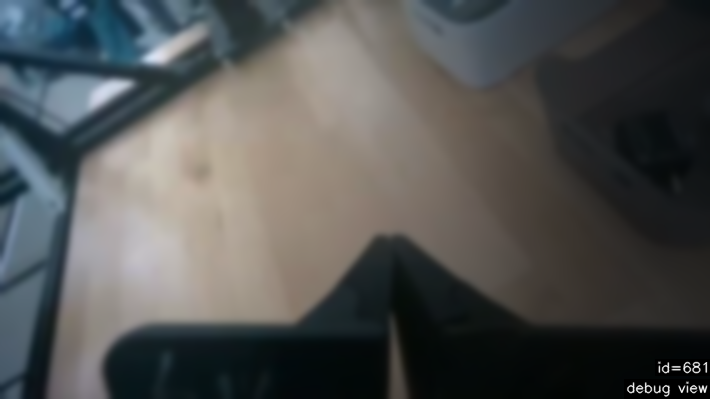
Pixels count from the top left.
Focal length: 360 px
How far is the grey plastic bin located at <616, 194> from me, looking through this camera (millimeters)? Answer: 241 mm, roughly.
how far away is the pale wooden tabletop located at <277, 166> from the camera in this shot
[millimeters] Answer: Around 400 mm.
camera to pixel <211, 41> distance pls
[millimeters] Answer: Estimated at 552 mm.
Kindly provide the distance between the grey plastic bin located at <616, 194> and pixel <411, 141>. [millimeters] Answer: Roughly 172 mm.
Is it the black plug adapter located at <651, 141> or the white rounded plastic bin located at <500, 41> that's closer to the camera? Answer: the black plug adapter
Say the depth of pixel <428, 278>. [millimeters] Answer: 76 mm or so.
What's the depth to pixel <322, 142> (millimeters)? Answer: Pixel <322, 142> sits about 393 mm away.
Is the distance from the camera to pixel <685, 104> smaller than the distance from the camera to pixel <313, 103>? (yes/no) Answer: Yes.
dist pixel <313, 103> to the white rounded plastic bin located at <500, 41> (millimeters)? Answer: The distance is about 216 mm.
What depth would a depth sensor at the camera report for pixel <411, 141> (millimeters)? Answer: It's about 350 mm away.
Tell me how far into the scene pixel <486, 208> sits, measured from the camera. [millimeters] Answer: Pixel <486, 208> sits about 296 mm away.
